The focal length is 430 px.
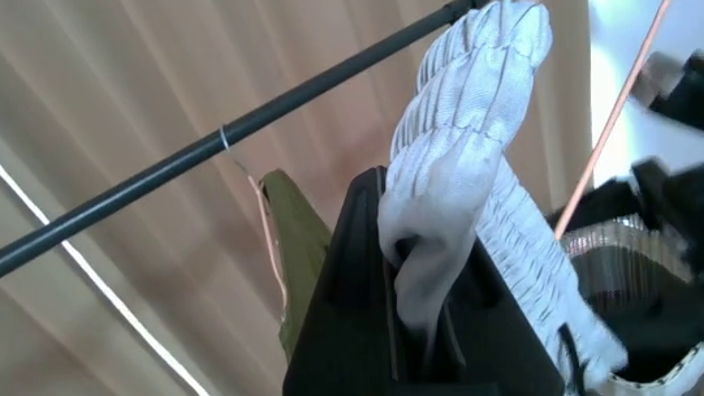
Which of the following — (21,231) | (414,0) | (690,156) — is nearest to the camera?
(21,231)

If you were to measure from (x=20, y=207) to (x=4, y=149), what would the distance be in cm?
8.5

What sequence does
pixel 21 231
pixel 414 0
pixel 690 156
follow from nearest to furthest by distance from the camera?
1. pixel 21 231
2. pixel 414 0
3. pixel 690 156

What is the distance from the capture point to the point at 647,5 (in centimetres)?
104.0

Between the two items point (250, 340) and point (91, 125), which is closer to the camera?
point (91, 125)

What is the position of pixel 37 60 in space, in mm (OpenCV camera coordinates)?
(-428, -187, 581)

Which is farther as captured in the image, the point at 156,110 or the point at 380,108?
the point at 380,108

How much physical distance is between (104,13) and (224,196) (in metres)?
0.329

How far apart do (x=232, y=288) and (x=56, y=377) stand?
0.314 meters

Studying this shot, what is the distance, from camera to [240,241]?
815 millimetres

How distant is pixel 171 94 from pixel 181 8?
13.0 centimetres

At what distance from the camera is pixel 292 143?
797mm

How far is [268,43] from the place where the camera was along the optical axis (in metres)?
0.718

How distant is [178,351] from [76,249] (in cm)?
26.0

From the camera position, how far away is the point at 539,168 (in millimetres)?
1169

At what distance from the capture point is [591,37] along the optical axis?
1.139 metres

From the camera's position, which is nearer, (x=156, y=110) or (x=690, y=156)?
(x=156, y=110)

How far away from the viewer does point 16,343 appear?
0.667m

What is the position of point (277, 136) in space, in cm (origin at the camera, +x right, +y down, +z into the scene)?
(-13.7, -11.3, 77.9)

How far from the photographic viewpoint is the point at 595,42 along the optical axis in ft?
3.785

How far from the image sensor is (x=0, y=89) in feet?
1.865

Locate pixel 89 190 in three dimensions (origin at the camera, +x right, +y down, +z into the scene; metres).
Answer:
(-0.408, -0.011, 0.660)

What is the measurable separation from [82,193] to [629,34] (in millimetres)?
1313
